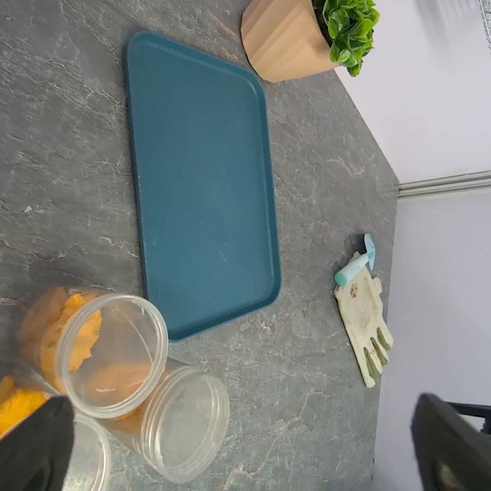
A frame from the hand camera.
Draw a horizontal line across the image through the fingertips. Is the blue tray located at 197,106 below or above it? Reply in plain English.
In the image, the blue tray located at 197,106 is above the fingertips.
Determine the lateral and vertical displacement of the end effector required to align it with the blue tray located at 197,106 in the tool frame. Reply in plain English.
About 4.3 cm left and 1.9 cm up.
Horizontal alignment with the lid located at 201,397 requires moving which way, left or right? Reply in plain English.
I'd say left.
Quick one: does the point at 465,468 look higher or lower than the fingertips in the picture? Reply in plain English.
In the picture, the point at 465,468 appears lower than the fingertips.
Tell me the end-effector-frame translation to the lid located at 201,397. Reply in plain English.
Go 2.3 cm left, 12.1 cm down and 9.9 cm forward.
